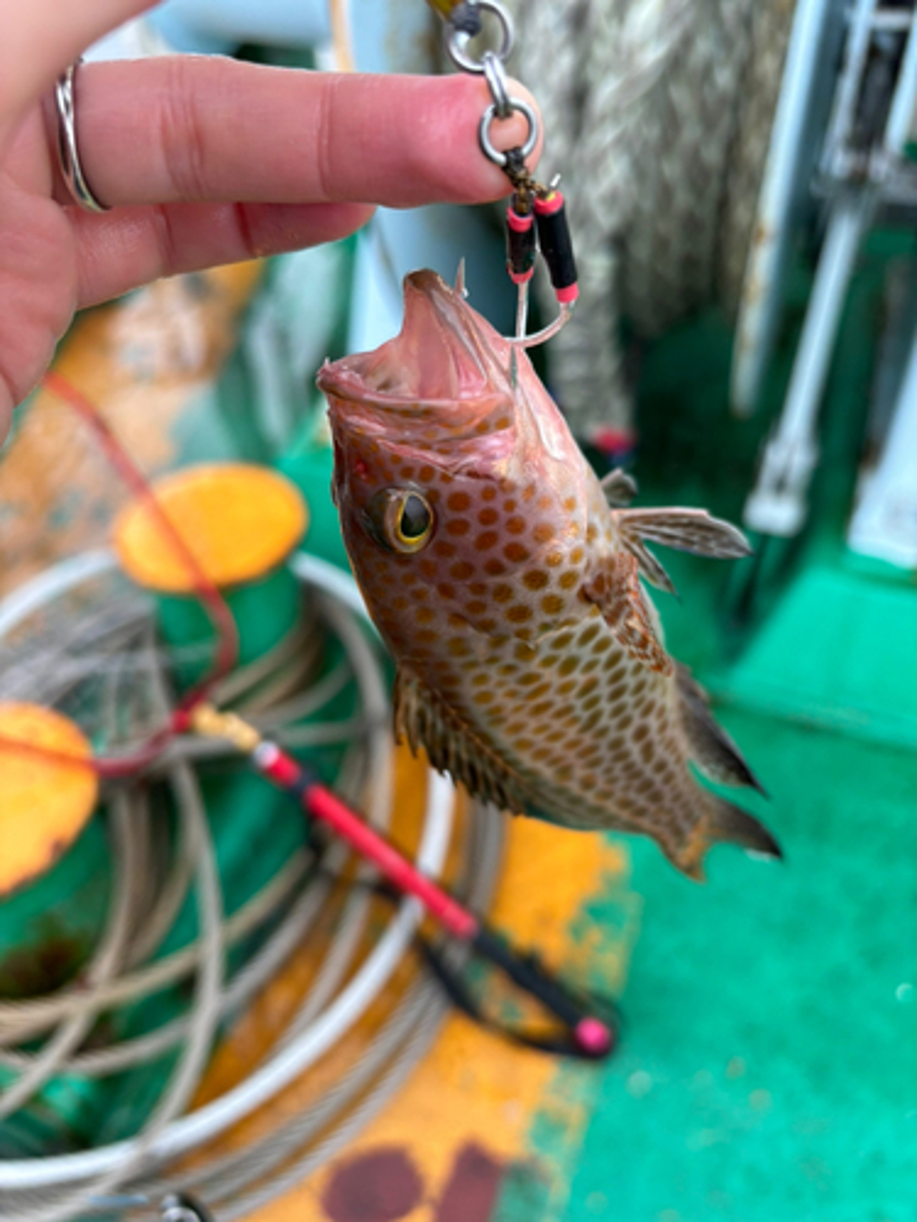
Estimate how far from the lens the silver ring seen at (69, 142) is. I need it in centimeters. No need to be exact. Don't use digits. fifteen centimetres
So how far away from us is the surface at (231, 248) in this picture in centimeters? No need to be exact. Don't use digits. eighteen centimetres
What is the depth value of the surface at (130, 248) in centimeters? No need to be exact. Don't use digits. eighteen centimetres
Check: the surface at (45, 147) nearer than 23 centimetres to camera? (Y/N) Y
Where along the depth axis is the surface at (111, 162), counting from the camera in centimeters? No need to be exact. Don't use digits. fifteen centimetres
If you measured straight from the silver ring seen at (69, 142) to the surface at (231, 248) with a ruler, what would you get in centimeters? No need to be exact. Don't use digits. four centimetres
